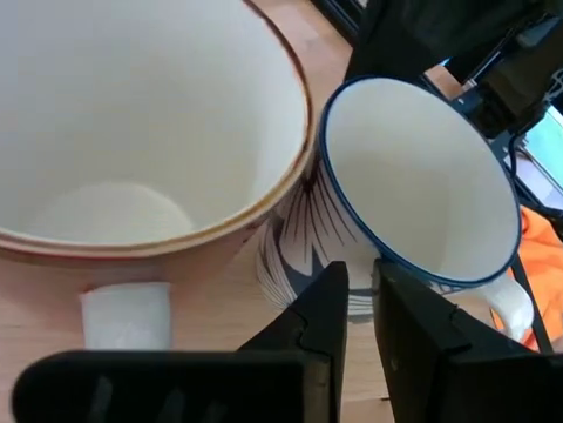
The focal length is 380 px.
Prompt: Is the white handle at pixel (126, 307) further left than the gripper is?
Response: Yes.

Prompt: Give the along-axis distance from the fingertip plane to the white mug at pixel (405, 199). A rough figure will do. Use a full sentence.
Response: The approach-axis offset between the TCP and the white mug at pixel (405, 199) is 2 in.

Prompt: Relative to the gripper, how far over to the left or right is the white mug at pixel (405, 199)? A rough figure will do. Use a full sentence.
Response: The side offset from the fingertips to the white mug at pixel (405, 199) works out to 1 in right.

